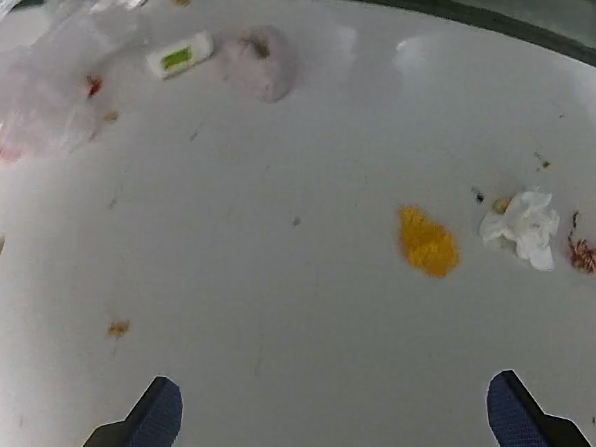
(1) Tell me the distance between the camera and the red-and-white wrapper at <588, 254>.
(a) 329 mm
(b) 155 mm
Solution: a
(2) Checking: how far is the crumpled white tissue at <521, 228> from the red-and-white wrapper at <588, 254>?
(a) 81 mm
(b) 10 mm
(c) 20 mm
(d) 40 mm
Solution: a
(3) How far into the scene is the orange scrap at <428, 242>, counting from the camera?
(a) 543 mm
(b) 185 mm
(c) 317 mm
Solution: c
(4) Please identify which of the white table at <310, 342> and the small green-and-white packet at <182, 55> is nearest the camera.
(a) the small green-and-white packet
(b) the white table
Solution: b
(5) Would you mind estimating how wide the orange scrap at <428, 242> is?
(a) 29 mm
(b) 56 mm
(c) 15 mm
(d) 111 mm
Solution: b
